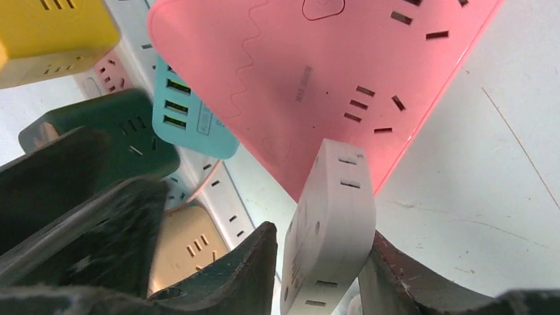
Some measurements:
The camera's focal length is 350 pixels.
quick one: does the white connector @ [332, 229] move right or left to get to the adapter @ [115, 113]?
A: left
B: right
A
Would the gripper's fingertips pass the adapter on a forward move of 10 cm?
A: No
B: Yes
B
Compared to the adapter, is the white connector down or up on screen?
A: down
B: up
A
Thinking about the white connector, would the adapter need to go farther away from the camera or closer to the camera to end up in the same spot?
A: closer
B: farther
A
